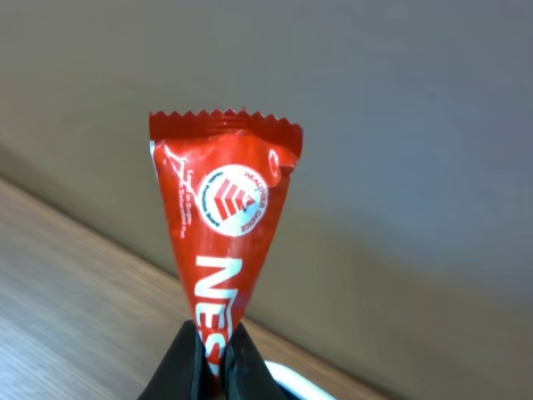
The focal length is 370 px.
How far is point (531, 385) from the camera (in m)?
0.186
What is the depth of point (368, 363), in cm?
24.8
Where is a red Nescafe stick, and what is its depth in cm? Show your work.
Position in the image: (226, 152)
Opposite edges: (226, 111), (226, 346)
Size in pixels = 346 - 111 = 235 px
Actual size ~ 4.9 cm
Depth = focal length * actual size / size in pixels = 370 * 4.9 / 235 = 7.7 cm
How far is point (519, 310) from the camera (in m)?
0.165
